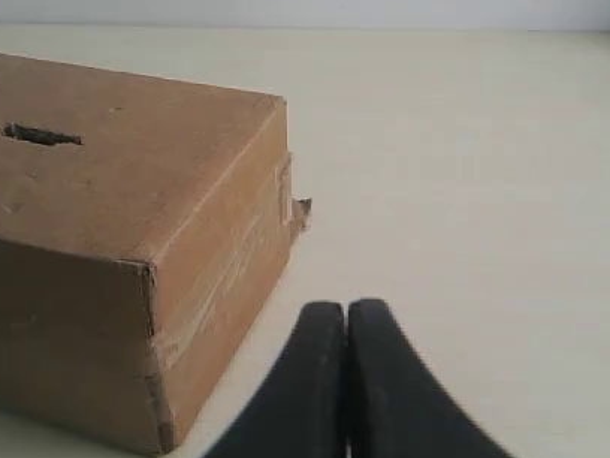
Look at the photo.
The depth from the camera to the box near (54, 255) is 27.0 cm.
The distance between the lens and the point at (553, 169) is 48.4 cm.
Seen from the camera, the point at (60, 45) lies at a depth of 66.3 cm.
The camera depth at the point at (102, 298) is 27.6 cm.
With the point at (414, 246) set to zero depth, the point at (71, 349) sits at -12.7 cm.
